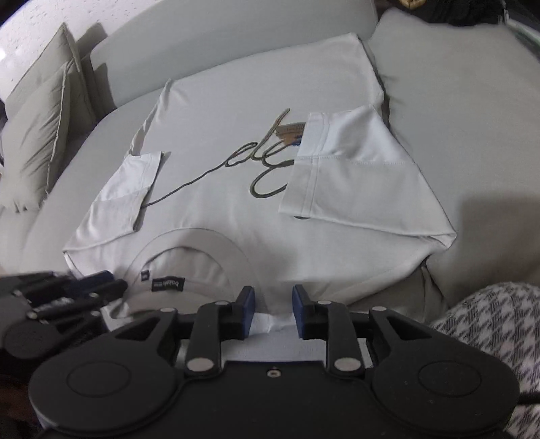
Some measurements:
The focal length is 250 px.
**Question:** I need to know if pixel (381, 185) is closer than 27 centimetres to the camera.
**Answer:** Yes

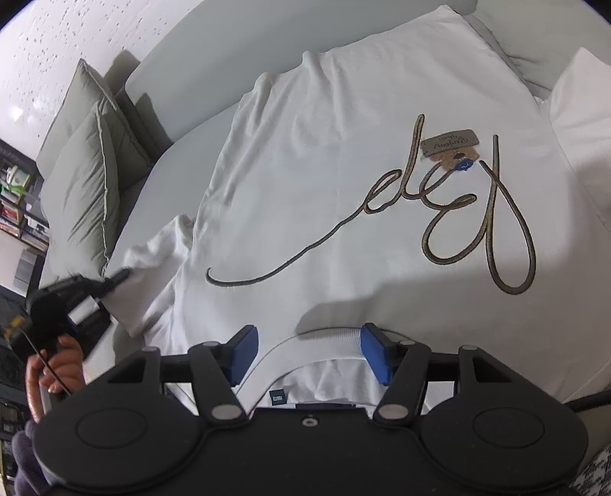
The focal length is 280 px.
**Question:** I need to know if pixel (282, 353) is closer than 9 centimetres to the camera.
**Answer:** No

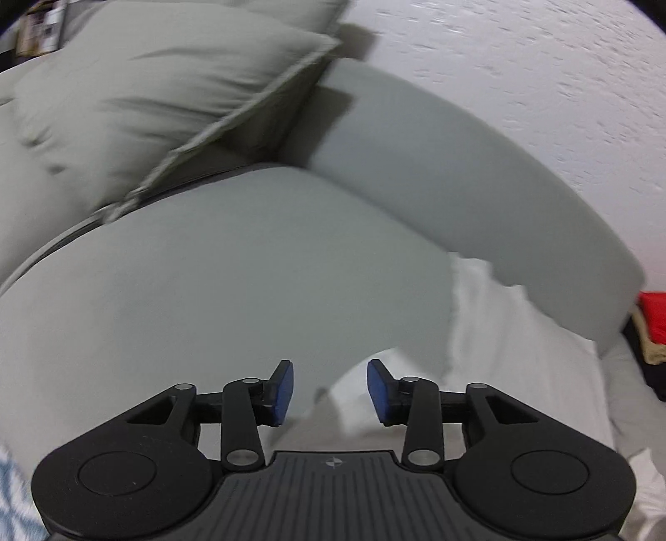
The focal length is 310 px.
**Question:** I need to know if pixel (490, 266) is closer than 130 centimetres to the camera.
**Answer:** Yes

